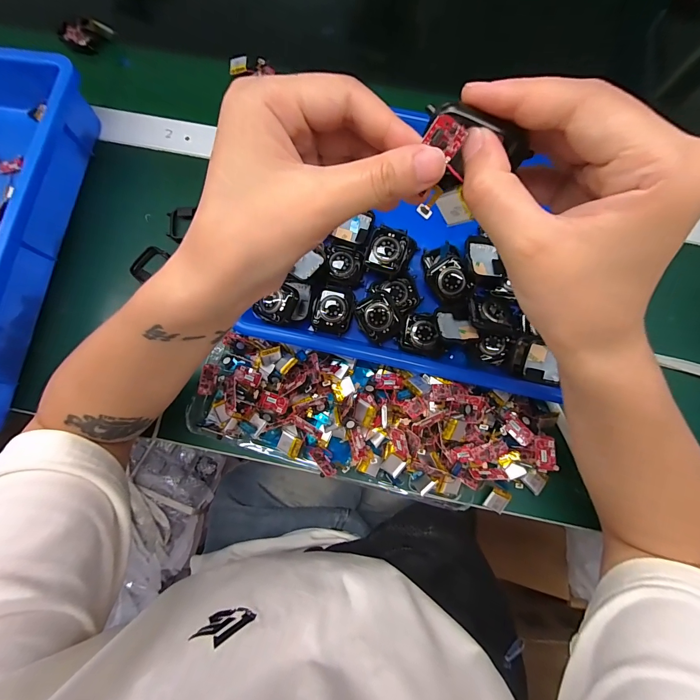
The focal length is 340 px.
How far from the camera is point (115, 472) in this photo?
0.814 ft

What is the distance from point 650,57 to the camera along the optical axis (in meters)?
1.485

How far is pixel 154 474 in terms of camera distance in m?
0.839

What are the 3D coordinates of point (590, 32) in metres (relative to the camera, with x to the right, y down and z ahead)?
(1.041, -1.378, 1.485)

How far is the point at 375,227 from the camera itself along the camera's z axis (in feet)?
1.063

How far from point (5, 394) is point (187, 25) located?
1559 mm

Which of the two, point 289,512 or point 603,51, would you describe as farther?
point 603,51

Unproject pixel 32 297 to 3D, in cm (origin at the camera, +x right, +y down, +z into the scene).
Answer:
(-32.1, -5.3, 34.7)

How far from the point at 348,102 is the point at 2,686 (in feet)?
0.934

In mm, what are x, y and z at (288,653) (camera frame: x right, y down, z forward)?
(-39, 193, 218)

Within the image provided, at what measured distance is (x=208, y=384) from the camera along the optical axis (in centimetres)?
31.6

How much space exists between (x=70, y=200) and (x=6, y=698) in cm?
40.4

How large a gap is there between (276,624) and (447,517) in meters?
0.269

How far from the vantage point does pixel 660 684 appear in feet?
0.584

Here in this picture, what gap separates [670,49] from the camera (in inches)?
56.13

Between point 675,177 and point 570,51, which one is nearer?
point 675,177

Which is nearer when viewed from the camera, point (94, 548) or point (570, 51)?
point (94, 548)

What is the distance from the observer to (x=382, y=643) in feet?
0.791

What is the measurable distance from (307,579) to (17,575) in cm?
17.7

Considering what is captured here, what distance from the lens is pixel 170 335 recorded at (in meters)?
0.177

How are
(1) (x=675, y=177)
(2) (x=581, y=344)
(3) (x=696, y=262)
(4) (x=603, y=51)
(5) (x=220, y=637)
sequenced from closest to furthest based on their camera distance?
(1) (x=675, y=177) → (2) (x=581, y=344) → (5) (x=220, y=637) → (3) (x=696, y=262) → (4) (x=603, y=51)

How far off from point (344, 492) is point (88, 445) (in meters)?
0.300

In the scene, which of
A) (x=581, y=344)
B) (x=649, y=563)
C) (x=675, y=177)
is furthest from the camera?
(x=649, y=563)
